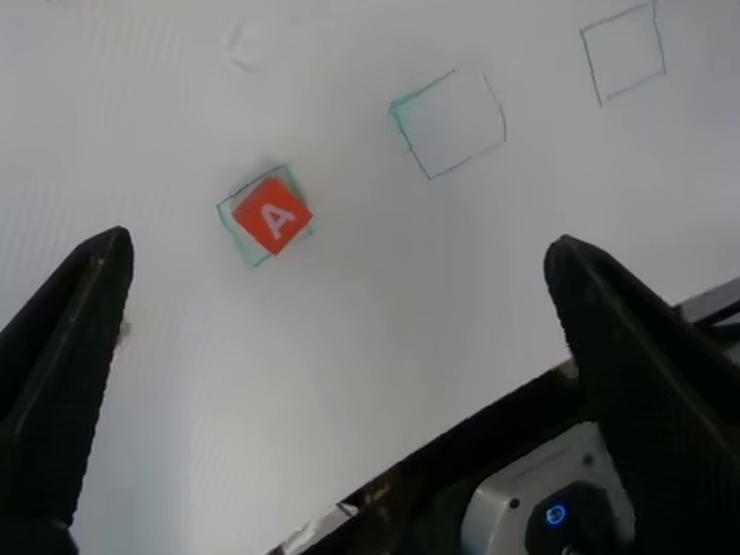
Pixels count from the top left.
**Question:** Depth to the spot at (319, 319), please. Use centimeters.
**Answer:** Somewhere near 32.4 cm.

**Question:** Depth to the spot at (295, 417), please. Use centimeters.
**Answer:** Somewhere near 33.6 cm.

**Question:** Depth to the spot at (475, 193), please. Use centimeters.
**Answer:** Somewhere near 34.0 cm.

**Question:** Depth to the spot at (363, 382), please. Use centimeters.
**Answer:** Somewhere near 34.7 cm.

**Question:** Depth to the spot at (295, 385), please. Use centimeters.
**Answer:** Somewhere near 33.0 cm.

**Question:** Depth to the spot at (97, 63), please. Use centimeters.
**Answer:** Somewhere near 24.4 cm.

